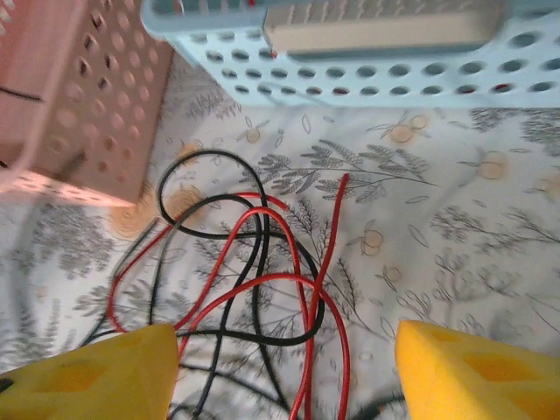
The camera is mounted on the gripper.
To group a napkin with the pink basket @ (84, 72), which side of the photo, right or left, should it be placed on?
left
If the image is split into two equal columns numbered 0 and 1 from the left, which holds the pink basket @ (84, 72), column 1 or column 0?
column 0
